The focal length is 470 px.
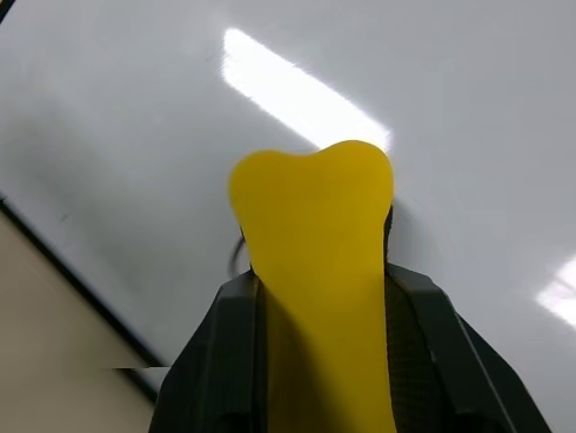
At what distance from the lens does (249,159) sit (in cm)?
9.9

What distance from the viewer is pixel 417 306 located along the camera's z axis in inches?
3.00

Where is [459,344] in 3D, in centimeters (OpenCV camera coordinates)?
(2.5, 1.9, 6.9)

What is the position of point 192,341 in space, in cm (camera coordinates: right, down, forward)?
(-1.5, 2.0, 7.2)

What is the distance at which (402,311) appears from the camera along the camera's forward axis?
81 millimetres

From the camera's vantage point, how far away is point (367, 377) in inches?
3.48

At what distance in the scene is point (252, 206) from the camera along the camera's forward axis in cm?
9.7

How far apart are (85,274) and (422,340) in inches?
5.16

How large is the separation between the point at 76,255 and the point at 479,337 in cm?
14.0

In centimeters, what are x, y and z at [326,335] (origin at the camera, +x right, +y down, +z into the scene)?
(0.7, 2.3, 9.0)

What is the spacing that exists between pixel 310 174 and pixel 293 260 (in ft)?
0.06

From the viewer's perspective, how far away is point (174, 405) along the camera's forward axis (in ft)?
0.20

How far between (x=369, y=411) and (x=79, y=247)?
0.398 feet

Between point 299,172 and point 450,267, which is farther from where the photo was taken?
point 450,267

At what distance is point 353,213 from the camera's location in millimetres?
96

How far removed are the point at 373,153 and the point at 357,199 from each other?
0.01 m

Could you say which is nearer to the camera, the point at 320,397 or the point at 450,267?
the point at 320,397

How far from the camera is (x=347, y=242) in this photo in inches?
3.73

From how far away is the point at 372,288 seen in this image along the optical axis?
9.2 centimetres
